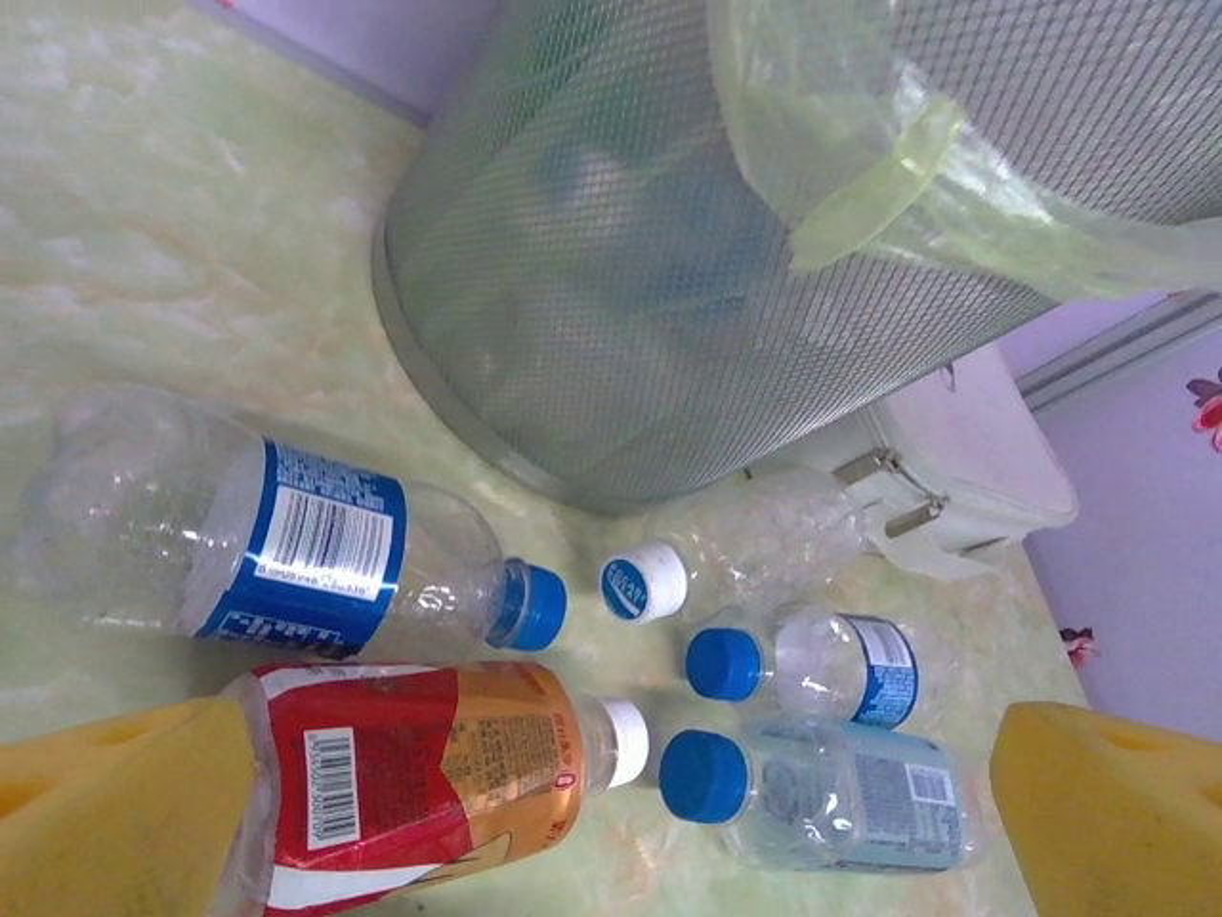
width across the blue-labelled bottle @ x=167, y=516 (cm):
5.2
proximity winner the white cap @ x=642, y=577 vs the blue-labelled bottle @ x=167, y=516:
blue-labelled bottle
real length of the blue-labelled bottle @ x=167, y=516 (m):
0.155
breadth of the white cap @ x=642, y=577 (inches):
1.4
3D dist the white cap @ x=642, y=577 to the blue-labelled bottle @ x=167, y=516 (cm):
16.5
